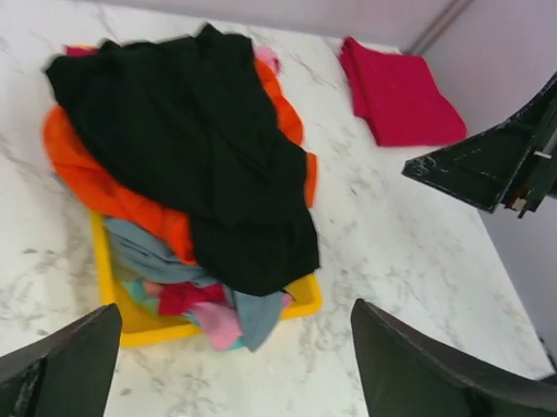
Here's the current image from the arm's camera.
Query: To sit in the horizontal centre of the image, should the orange t-shirt at [96, 188] move right or left?
Result: Right.
Query: To reach the black cloth at [176, 115], which way would the yellow basket at [306, 292] need to slide across the image, right or left?
Result: Left.
Query: For the black cloth at [176, 115] to reach the yellow basket at [306, 292], which vertical direction in the image does it need to move?
Result: Down.
Query: In this photo, which way must the orange t-shirt at [96, 188] travel vertically to reach the yellow basket at [306, 292]: up or down?
Result: Down.
